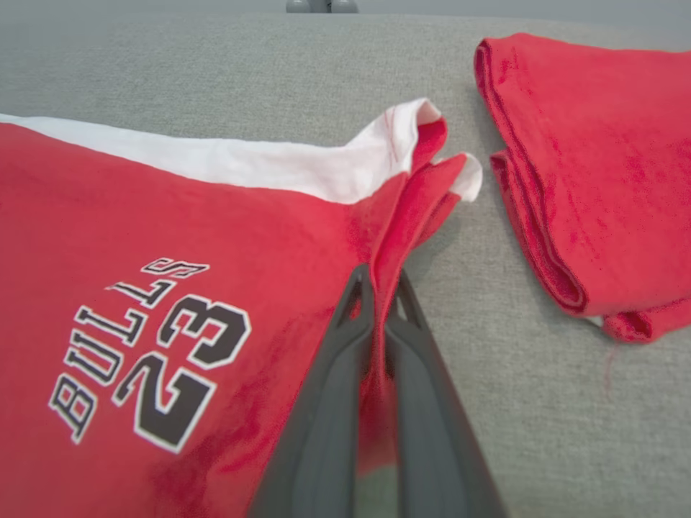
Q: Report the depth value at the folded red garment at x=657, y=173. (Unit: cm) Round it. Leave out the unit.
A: 12
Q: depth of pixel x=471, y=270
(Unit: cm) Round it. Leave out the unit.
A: 14
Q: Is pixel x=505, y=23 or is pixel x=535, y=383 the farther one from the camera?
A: pixel x=505, y=23
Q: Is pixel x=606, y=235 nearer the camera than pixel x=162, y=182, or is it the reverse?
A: pixel x=606, y=235
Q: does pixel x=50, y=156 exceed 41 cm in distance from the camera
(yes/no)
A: No.
